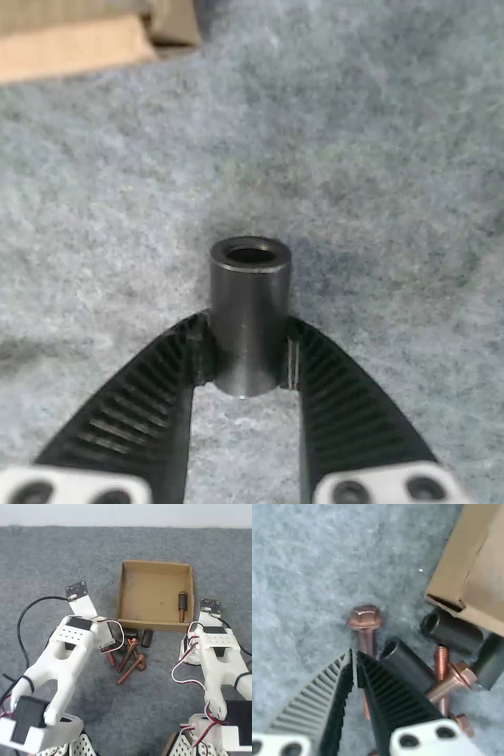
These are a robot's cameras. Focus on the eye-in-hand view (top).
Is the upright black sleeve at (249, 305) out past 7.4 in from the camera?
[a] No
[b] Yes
[a] No
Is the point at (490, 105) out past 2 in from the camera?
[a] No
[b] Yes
[b] Yes
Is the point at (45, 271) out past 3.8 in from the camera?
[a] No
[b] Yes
[b] Yes
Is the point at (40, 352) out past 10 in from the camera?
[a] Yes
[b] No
[b] No
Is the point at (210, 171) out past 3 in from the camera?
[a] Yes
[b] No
[a] Yes
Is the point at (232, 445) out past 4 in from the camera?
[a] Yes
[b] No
[a] Yes
